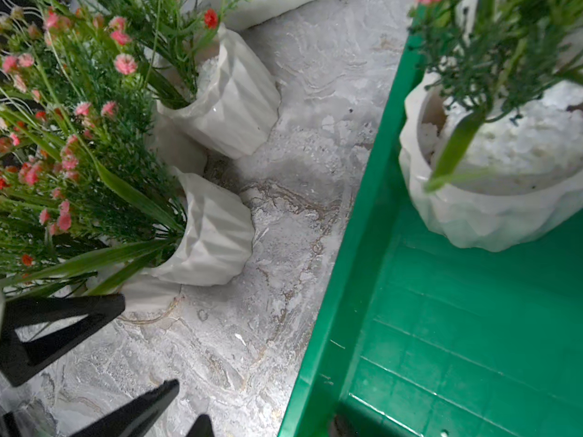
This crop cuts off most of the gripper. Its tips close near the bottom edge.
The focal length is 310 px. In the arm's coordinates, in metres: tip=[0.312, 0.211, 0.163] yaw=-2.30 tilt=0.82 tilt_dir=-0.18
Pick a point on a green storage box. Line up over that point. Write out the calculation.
Green storage box: pixel (546, 358)
Going straight down, the gripper lands at: (379, 373)
Offset right in the image: about 0.094 m
Offset up in the image: about 0.015 m
Image right, in the arm's axes = (cos(yaw), sin(yaw)) = (cos(-2.30), sin(-2.30)) = (-0.666, -0.746)
Image up, in the arm's axes = (-sin(yaw), cos(yaw)) = (0.746, -0.666)
Move = offset right * image right + offset up * image up = 0.094 * (-0.666, -0.746) + 0.015 * (0.746, -0.666) = (-0.051, -0.080) m
New position = tip + move = (0.312, 0.211) + (-0.051, -0.080) = (0.261, 0.131) m
Distance to move = sqrt((-0.051)^2 + (-0.080)^2) = 0.095 m
Lined up before moving (within 0.02 m)? 0.095 >= 0.02, so no
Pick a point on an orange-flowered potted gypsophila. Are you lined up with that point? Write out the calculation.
Orange-flowered potted gypsophila: pixel (91, 208)
Going straight down, the gripper lands at: (379, 373)
Offset right in the image: about -0.150 m
Offset up in the image: about 0.099 m
Image right, in the arm's axes = (cos(yaw), sin(yaw)) = (cos(-2.30), sin(-2.30)) = (-0.666, -0.746)
Image up, in the arm's axes = (-sin(yaw), cos(yaw)) = (0.746, -0.666)
Move = offset right * image right + offset up * image up = -0.150 * (-0.666, -0.746) + 0.099 * (0.746, -0.666) = (0.174, 0.046) m
New position = tip + move = (0.312, 0.211) + (0.174, 0.046) = (0.486, 0.257) m
Distance to move = sqrt(0.174^2 + 0.046^2) = 0.180 m
Lined up (within 0.02 m)? 0.180 >= 0.02, so no
